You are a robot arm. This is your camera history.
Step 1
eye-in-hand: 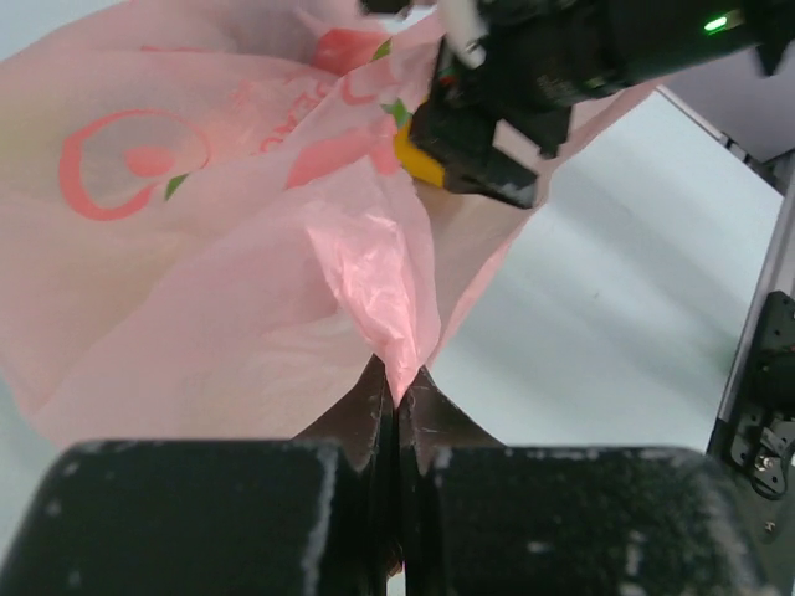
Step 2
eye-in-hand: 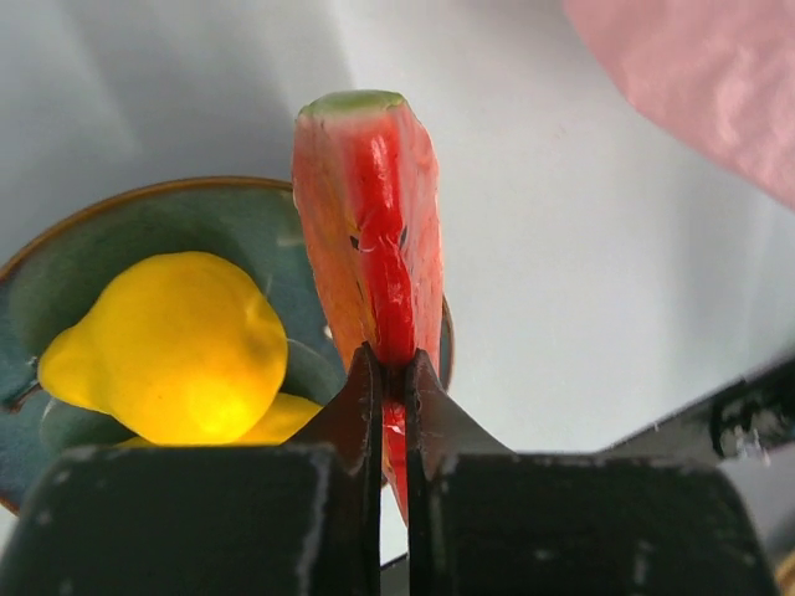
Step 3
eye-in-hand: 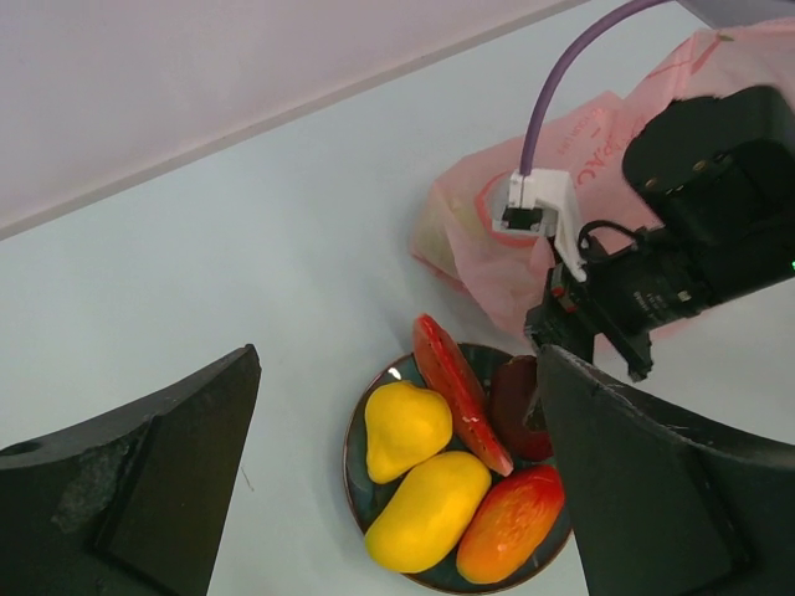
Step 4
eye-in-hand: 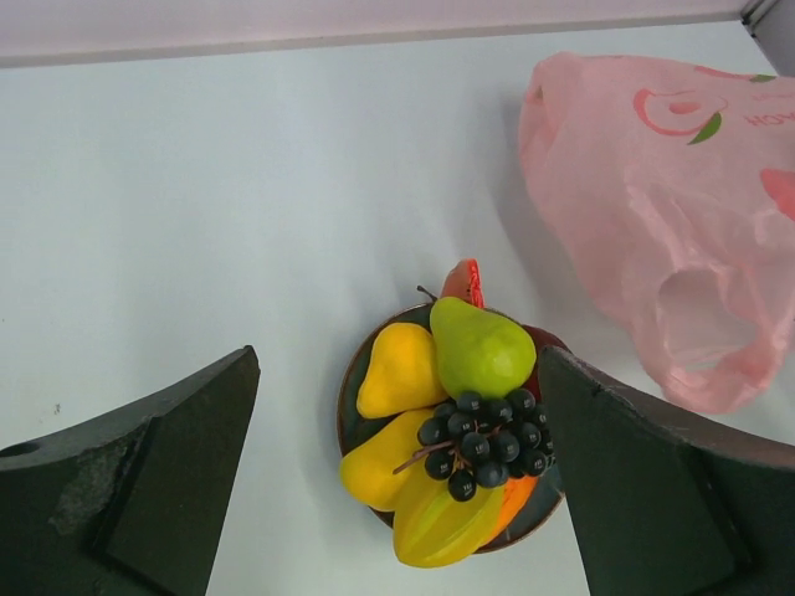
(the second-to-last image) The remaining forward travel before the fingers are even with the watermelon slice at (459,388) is 12.1 cm.
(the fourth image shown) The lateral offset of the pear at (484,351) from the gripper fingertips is 5.9 cm to the right.
